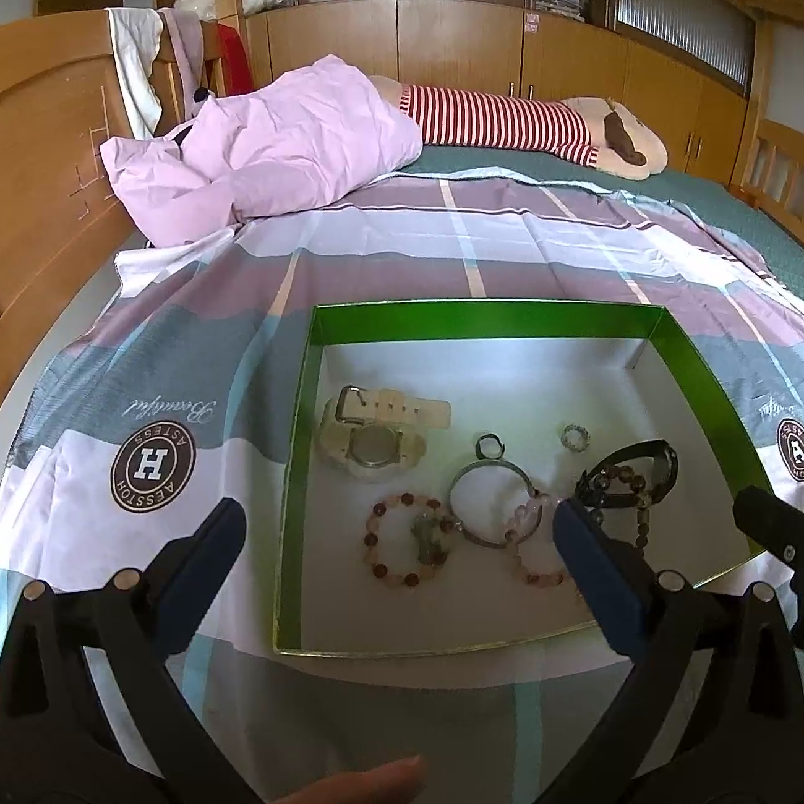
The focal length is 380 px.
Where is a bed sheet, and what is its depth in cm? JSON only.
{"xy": [200, 341], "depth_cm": 32.2}
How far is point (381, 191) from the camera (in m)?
0.56
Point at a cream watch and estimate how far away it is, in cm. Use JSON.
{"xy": [368, 417], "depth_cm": 19.9}
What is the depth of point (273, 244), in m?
0.44
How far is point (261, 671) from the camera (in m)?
0.14
